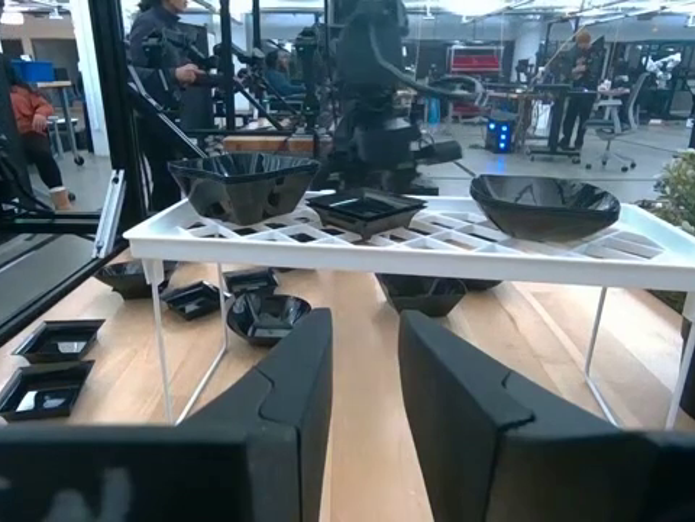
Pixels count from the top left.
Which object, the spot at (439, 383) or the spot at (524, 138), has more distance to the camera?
The spot at (524, 138)

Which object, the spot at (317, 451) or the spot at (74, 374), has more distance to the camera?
The spot at (74, 374)

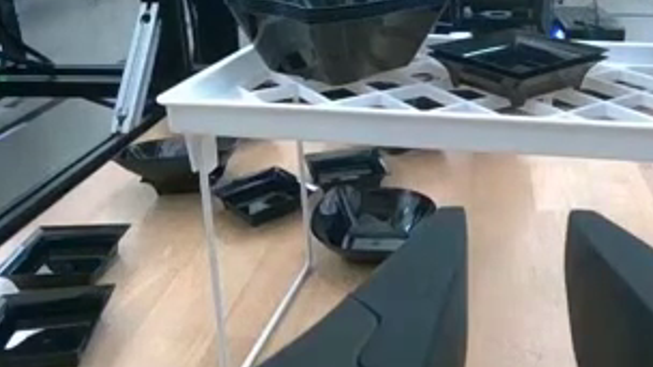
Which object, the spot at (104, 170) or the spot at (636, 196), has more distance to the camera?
The spot at (104, 170)

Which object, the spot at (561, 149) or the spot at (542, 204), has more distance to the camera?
The spot at (542, 204)

